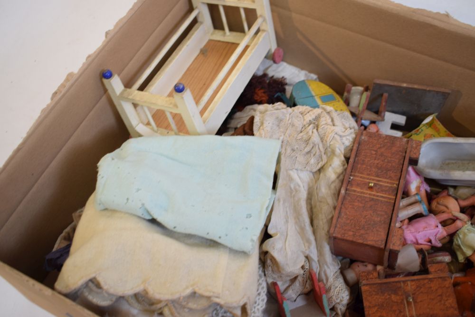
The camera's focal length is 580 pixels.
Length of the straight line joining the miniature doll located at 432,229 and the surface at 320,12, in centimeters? 38.0 cm.
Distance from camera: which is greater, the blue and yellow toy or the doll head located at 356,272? The blue and yellow toy.
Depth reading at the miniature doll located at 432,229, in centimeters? 84.1 cm.
